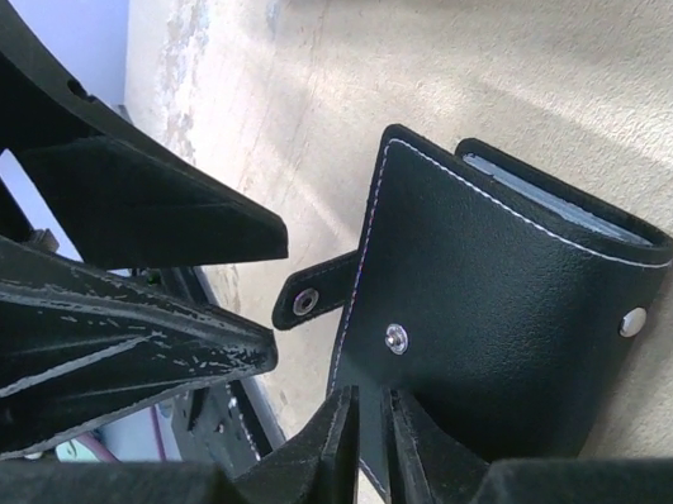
Prompt: How far must the arm move sideways so the gripper is aligned with the card holder near <498, 280>? Reply in plain English.
Response: 0.03 m to the right or so.

Prompt: Is the target, the stitched strap near <327, 280>, left or right of where the fingers are? Reply in plain English.
Response: Left for the stitched strap near <327, 280>.

Prompt: How far is the stitched strap near <327, 280> in front of your fingers, counting only the gripper's forward direction? Reply in plain English.
Response: 0.03 m.

